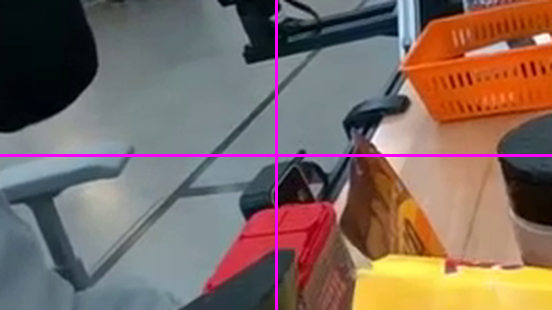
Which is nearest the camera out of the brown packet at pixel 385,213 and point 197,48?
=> brown packet at pixel 385,213
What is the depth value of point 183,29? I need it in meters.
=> 5.589
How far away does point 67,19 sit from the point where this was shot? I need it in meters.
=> 0.776
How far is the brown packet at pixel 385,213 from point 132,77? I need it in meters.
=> 5.032
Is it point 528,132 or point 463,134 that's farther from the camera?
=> point 463,134
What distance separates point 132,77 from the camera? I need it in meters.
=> 5.066
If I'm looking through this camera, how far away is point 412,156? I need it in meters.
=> 0.470
